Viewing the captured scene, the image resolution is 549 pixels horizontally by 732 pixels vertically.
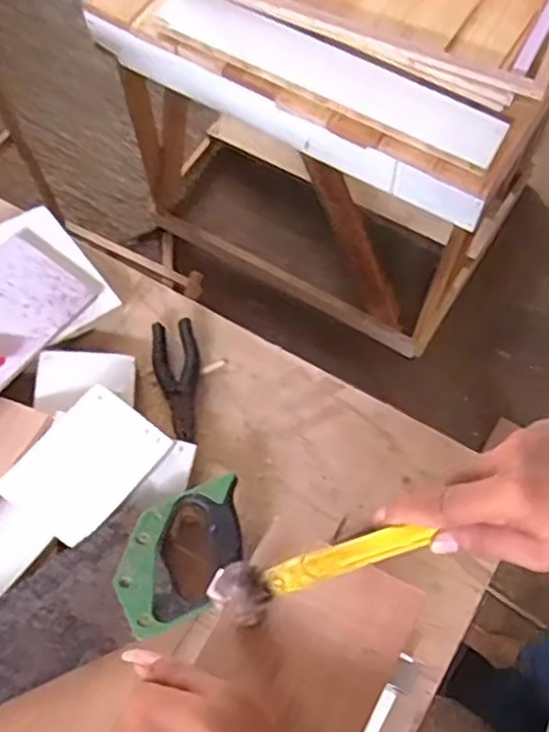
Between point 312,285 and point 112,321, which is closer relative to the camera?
point 112,321

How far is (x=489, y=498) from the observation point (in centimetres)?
36.9

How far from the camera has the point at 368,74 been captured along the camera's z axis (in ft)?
4.029

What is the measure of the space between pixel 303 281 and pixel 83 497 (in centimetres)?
111.3

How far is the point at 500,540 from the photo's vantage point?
14.90 inches

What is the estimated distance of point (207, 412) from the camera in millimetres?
789

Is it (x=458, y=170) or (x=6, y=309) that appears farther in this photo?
(x=458, y=170)

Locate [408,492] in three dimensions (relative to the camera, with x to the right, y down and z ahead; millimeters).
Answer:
(145, 137, 746)

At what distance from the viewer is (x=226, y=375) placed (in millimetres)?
811

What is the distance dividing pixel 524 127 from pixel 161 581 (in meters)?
0.948

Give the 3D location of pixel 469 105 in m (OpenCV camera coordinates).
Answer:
(0.319, -0.417, 1.195)

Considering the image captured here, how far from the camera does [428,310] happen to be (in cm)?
167.7

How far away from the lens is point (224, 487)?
702 mm

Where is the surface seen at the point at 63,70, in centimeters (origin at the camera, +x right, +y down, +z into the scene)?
(-57.5, -80.4, 216.5)

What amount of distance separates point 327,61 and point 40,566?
36.86 inches

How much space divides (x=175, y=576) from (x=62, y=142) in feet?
5.204

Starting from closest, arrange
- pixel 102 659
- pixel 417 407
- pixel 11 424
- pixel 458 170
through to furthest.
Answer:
pixel 102 659 → pixel 11 424 → pixel 458 170 → pixel 417 407

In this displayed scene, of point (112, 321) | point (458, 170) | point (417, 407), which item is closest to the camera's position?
point (112, 321)

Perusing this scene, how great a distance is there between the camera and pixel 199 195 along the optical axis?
73.37 inches

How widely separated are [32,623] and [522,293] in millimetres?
1400

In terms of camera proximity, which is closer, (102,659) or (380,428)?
(102,659)

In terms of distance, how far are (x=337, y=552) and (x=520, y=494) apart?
106 mm

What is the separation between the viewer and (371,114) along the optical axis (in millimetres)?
1180
